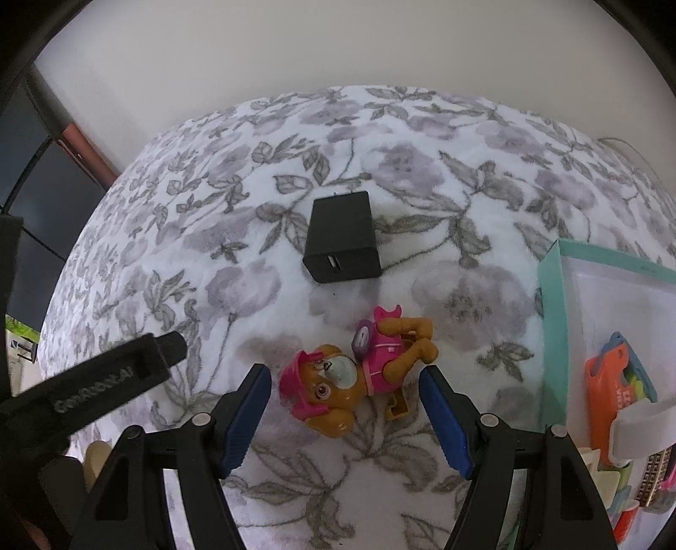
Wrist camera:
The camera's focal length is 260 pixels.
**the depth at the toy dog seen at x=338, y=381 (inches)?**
4.4 in

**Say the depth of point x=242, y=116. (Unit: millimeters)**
325 mm

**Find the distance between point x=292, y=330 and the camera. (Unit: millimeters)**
158 mm

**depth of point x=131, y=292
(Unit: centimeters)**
21.6 cm

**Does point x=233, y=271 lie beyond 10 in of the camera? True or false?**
false

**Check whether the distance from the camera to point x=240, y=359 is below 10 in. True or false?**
true

